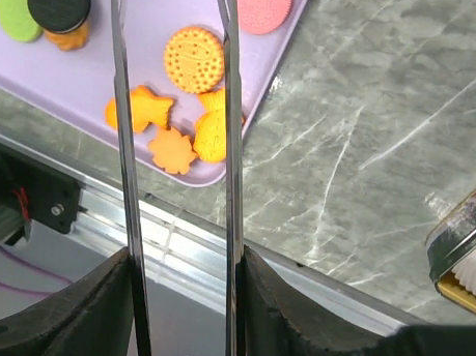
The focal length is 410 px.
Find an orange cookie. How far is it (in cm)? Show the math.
Location: (195, 53)
Edge pixels: (193, 27), (193, 92)
Span in the image = 92 - 27 = 65 px
Actual span ≈ 4.6 cm
Distance = focal length × actual span / span in the image = 410 × 4.6 / 65 = 29.0 cm
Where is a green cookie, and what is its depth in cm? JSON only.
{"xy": [18, 23], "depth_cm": 34.2}
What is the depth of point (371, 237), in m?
0.335
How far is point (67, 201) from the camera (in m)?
0.420
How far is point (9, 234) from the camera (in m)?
0.467
